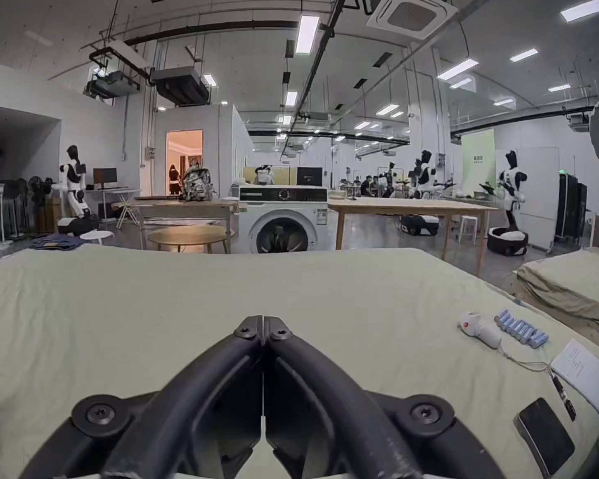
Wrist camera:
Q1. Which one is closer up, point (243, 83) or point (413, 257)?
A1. Point (413, 257).

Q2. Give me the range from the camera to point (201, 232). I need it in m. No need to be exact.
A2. 1.9 m.

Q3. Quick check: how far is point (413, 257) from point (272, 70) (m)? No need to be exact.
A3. 8.9 m.

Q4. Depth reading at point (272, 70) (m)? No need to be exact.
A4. 7.1 m.

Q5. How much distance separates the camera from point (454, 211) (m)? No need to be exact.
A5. 1.7 m.

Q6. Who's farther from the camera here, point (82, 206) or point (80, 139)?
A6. Point (80, 139).

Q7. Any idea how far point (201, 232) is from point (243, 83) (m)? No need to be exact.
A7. 8.3 m.

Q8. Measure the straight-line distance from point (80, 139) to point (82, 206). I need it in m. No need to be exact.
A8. 2.3 m.

